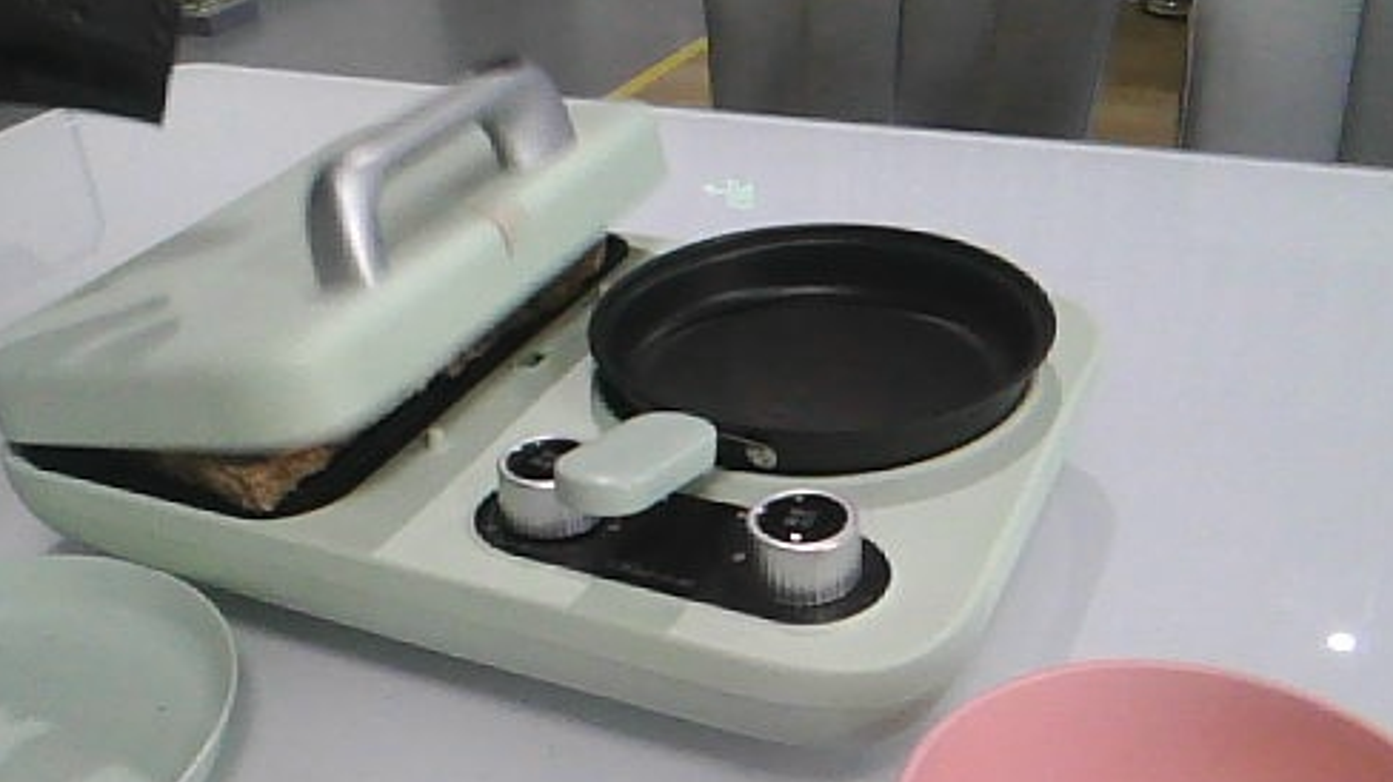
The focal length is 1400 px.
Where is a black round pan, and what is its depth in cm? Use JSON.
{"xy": [843, 349], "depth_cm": 53.0}
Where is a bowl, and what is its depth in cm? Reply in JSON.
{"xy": [1103, 752], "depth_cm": 37.0}
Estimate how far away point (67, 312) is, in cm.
50.3
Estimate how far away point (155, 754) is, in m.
0.450
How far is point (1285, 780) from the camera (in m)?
0.361
